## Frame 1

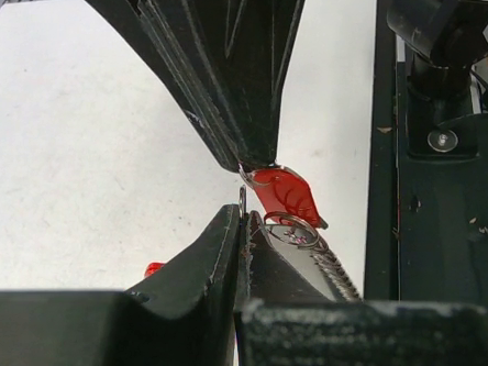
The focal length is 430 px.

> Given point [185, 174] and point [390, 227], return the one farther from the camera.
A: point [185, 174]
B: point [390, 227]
A: point [185, 174]
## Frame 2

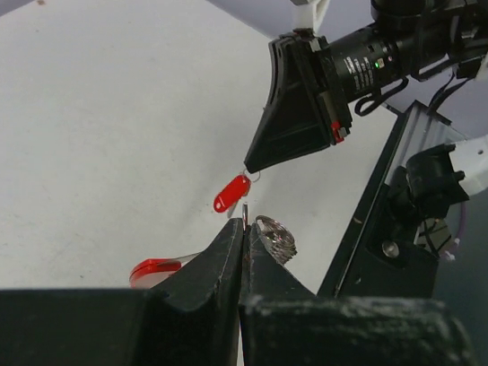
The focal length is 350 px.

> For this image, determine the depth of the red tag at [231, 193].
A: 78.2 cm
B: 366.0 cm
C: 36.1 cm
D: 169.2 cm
C: 36.1 cm
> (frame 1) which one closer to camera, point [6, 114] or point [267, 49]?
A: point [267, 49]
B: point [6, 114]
A: point [267, 49]
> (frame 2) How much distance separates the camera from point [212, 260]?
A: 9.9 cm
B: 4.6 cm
A: 9.9 cm
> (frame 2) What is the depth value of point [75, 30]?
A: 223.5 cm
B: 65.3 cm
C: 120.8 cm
B: 65.3 cm
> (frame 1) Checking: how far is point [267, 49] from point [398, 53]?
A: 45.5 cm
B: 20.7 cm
A: 45.5 cm
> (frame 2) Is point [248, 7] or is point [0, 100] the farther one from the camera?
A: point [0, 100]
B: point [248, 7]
B: point [248, 7]
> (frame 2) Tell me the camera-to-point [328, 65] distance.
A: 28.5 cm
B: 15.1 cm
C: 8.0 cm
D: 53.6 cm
A: 28.5 cm
